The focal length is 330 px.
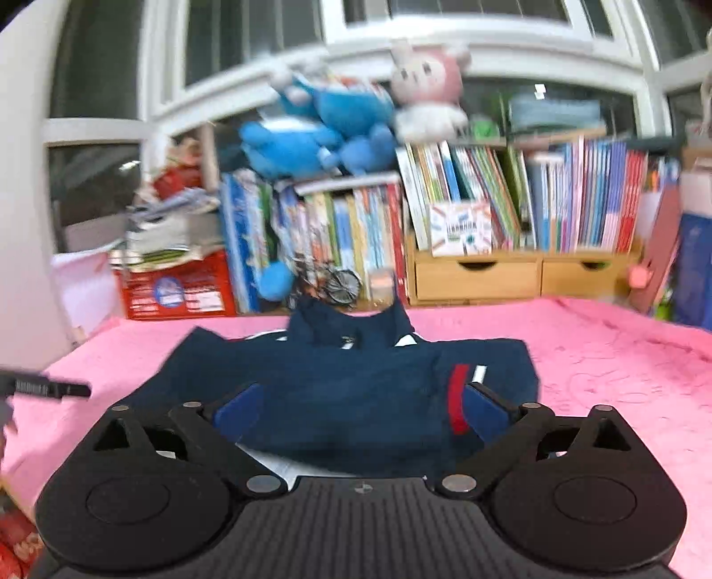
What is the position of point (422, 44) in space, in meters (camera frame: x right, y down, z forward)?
(0.132, -0.581, 0.571)

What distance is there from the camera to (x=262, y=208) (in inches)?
24.13

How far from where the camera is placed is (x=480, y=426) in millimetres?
108

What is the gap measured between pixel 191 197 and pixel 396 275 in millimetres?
431

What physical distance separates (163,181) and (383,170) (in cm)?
51.1

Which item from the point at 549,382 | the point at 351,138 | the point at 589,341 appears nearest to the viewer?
the point at 549,382

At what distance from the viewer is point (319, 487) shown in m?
0.06

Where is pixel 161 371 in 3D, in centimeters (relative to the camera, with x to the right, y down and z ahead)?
(-25.1, 8.2, 35.8)

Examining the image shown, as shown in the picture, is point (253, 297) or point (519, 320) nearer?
point (519, 320)

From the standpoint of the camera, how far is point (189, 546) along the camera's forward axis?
3.6 cm

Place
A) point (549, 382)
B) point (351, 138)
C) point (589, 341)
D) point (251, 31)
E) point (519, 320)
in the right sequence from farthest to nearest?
point (251, 31)
point (351, 138)
point (519, 320)
point (589, 341)
point (549, 382)

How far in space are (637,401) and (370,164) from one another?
567 millimetres

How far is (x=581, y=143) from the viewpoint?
0.48 m

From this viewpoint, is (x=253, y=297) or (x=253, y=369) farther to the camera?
(x=253, y=297)

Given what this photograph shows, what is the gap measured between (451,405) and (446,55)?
66.5cm

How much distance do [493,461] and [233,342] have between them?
40.5cm

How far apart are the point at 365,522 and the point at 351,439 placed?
0.22m

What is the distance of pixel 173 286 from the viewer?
665mm

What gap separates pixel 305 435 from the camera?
0.859 feet

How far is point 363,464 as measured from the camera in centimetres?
23.2

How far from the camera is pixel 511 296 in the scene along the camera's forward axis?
565 mm

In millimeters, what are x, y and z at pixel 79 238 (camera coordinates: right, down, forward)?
(-679, -161, 573)

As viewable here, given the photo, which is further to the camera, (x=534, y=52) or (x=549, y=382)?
(x=534, y=52)
